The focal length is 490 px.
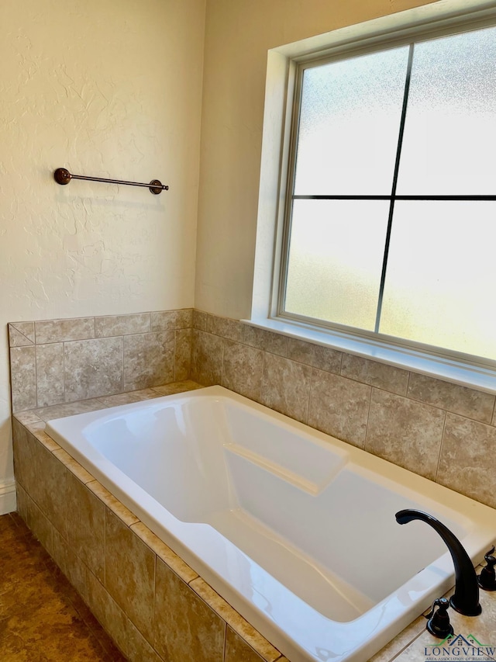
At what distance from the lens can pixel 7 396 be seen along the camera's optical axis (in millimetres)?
2250

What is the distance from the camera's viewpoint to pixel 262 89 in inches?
90.6

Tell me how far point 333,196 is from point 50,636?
2.04 meters

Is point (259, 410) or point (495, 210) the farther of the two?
point (259, 410)

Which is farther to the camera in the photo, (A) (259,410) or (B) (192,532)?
(A) (259,410)

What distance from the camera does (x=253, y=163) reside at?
2.38 m

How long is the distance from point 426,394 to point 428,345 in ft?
0.79

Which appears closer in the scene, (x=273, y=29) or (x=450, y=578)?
(x=450, y=578)

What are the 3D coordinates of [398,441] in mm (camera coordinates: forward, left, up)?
(1881, -574, -422)

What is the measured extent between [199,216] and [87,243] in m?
0.66

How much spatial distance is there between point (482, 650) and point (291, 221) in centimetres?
187

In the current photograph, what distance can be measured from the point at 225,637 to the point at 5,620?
102 centimetres

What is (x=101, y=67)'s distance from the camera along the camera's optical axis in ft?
7.32

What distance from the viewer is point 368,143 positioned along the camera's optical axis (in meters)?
2.10

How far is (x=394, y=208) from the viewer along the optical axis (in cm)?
201

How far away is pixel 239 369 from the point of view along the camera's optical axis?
2562mm

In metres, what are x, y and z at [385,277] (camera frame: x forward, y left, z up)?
(2.05, -0.57, 0.22)

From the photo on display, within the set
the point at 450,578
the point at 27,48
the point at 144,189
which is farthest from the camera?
the point at 144,189

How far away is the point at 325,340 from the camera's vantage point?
2.14 m

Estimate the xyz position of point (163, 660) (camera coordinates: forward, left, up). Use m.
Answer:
(1.40, 0.24, -0.93)

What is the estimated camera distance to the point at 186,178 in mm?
2652

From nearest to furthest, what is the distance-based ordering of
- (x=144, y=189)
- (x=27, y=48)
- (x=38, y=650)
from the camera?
(x=38, y=650) → (x=27, y=48) → (x=144, y=189)

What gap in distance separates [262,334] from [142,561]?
1.23m
